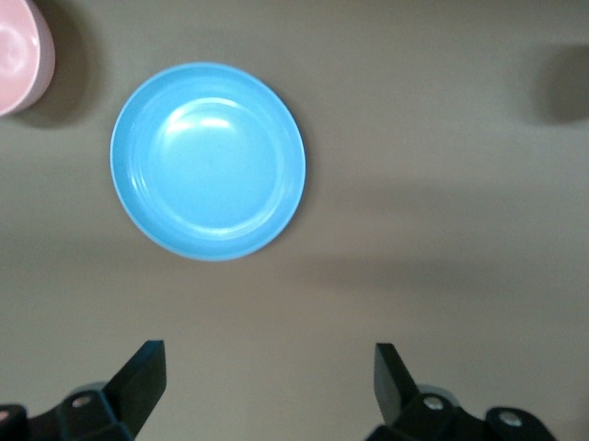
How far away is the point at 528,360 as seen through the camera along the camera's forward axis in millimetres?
444

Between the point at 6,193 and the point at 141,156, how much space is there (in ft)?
0.545

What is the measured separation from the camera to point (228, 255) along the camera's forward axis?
391 millimetres

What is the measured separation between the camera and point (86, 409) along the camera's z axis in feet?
0.335

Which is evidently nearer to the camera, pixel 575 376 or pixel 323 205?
pixel 323 205

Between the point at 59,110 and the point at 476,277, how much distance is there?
0.499 metres

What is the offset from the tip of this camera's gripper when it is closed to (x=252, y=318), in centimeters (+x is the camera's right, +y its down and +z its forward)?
(-4.3, 5.7, 26.6)

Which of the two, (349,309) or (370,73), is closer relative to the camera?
(370,73)

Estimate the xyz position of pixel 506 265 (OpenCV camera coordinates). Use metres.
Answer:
(0.245, 0.052, 0.413)

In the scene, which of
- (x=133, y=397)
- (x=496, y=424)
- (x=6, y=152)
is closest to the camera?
(x=496, y=424)

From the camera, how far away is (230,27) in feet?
1.161

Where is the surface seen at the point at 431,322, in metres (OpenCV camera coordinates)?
(0.163, 0.123, 0.431)

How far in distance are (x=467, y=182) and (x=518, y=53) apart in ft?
0.449

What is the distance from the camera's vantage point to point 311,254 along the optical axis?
1.346 ft

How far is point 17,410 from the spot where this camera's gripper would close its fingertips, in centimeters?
9.3

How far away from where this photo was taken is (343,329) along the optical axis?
43.3 cm

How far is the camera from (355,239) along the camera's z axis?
1.331 feet

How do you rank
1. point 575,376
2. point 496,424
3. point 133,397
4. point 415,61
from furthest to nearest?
point 575,376 → point 415,61 → point 133,397 → point 496,424

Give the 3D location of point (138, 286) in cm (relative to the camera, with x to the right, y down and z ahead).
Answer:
(-18.8, 7.6, 42.1)

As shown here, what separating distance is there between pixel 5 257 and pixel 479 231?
54.9 centimetres

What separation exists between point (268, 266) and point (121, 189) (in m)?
0.179

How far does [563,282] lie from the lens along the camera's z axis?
418 millimetres

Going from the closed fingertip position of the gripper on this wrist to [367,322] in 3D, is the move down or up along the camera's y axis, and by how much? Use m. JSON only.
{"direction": "down", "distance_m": 0.062}

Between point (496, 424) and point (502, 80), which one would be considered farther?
point (502, 80)

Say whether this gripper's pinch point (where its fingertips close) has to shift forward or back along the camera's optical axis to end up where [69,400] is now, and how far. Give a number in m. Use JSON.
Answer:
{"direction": "back", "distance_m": 0.059}

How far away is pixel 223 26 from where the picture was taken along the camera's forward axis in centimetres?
35.4

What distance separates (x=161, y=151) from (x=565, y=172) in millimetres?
438
